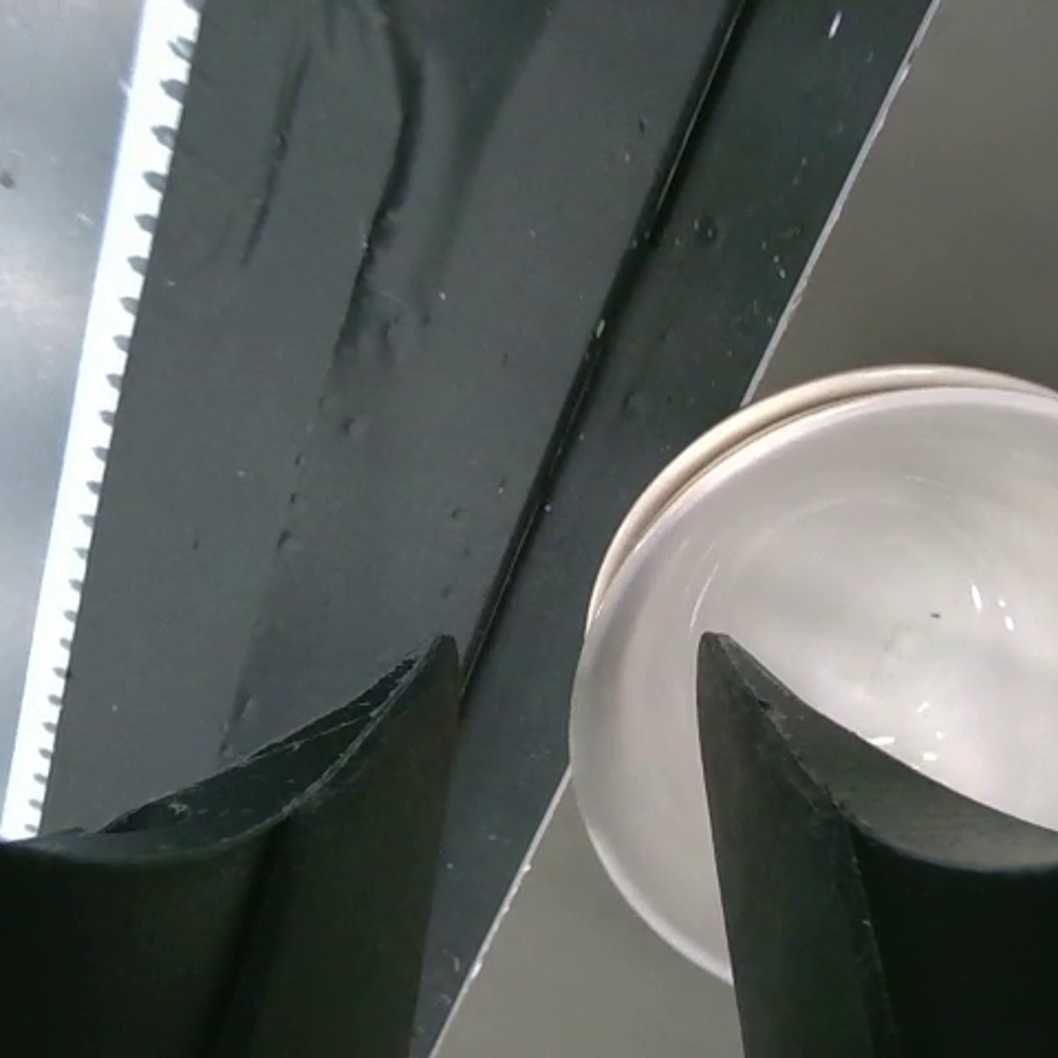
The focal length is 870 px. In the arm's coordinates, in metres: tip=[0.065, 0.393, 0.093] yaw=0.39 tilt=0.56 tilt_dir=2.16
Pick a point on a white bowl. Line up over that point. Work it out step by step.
White bowl: pixel (981, 574)
Going straight down, the gripper lands at: (575, 653)
Error right in the image ~ 0.081 m
Error up in the image ~ 0.002 m
Image right, in the arm's axes = (cos(yaw), sin(yaw)) = (cos(0.39), sin(0.39)) = (0.925, 0.380)
Image up, in the arm's axes = (-sin(yaw), cos(yaw)) = (-0.380, 0.925)
Move = error right * image right + error up * image up = 0.081 * (0.925, 0.380) + 0.002 * (-0.380, 0.925) = (0.074, 0.033) m
Target = tip + move = (0.065, 0.393) + (0.074, 0.033) = (0.139, 0.426) m
Distance to move = sqrt(0.074**2 + 0.033**2) = 0.081 m
Lined up before the move (within 0.02 m)? 0.081 >= 0.02, so no
